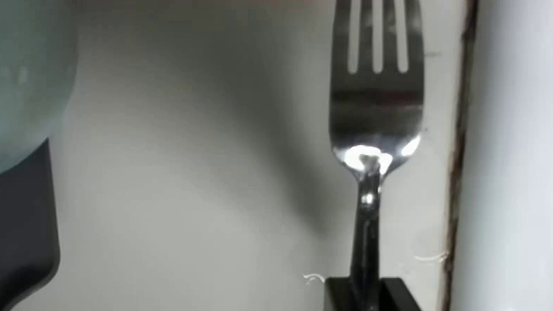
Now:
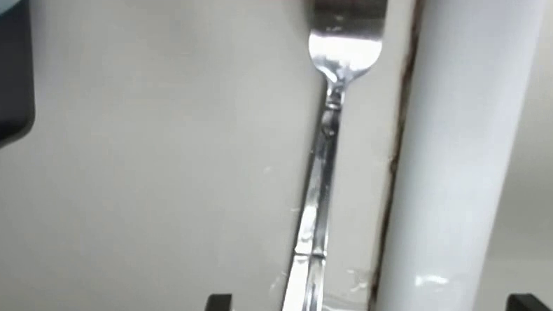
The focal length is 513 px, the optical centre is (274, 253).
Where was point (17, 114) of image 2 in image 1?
[40, 257]
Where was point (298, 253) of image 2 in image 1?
out of view
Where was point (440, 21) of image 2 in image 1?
[487, 114]
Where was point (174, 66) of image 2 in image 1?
[202, 184]
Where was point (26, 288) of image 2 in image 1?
out of view
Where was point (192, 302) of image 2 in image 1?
out of view
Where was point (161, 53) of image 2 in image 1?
[187, 172]
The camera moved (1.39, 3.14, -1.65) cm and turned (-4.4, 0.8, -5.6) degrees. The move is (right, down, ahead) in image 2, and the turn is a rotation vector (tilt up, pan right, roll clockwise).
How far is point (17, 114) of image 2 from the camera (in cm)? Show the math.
Match in image 1: (40, 257)
Lens distortion: small
With the camera's turn undone = (40, 257) rotated by (4.4, -0.8, 5.6) degrees = (33, 194)
Shift in y = 194 - 114 = 80 px
Pixels from centre = 194 - 253 = -59 px
Depth = (focal length · move down - pixels from centre · move ahead) / shift = (513 · 3.14 - (-59) · (-1.65)) / 80 = (1610.82 - 97.35) / 80 = 1513.47 / 80 = 18.9 cm
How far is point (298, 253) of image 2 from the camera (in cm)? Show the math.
Match in image 1: out of view, so can't triangulate
Depth by eye ≈ 23.2 cm
